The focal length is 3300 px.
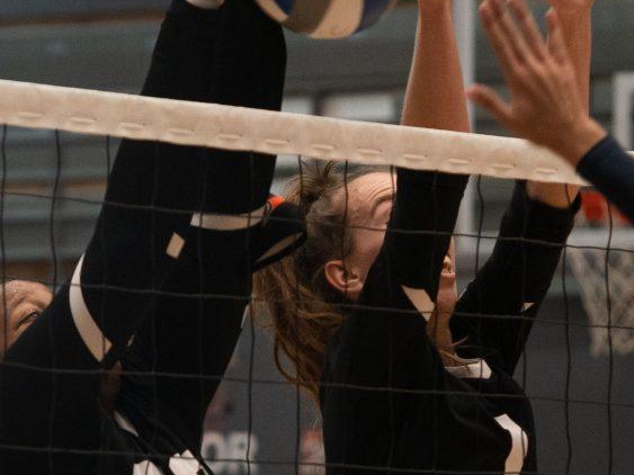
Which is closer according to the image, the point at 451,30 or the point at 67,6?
the point at 451,30

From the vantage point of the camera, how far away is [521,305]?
17.8 ft

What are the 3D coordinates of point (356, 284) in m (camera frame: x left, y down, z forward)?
(-0.06, 0.07, 5.24)

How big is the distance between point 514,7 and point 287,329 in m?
1.64

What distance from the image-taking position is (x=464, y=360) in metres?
5.21

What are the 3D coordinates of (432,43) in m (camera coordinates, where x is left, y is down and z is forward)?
(-0.18, -0.29, 5.01)

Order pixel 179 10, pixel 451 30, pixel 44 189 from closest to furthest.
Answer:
pixel 179 10, pixel 451 30, pixel 44 189

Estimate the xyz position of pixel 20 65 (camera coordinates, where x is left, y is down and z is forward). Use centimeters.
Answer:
(176, -102, 1965)

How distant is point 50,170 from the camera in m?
19.8

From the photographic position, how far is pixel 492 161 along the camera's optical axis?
5.22 meters

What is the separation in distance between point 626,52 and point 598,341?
2.04 metres

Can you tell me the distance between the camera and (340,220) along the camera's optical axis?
17.4 ft

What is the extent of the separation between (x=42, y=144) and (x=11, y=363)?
1596 centimetres

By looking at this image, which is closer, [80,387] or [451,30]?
[80,387]

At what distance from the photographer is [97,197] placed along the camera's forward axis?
1912 cm

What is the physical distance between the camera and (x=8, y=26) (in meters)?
21.0

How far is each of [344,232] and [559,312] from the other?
380 inches

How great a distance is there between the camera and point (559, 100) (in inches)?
152

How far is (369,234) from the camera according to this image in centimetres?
527

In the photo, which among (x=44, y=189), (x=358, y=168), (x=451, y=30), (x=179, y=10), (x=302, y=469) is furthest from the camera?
(x=44, y=189)

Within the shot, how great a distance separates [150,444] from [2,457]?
0.30 metres

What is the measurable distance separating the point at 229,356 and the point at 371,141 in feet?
1.65

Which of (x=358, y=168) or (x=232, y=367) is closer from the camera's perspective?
(x=358, y=168)
